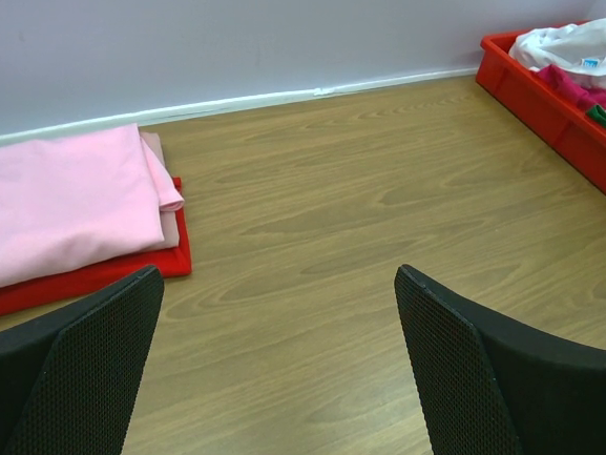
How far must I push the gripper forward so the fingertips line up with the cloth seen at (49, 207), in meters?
0.198 meters
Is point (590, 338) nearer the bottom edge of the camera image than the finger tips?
yes
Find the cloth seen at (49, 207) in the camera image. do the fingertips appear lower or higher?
lower
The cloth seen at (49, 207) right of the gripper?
no
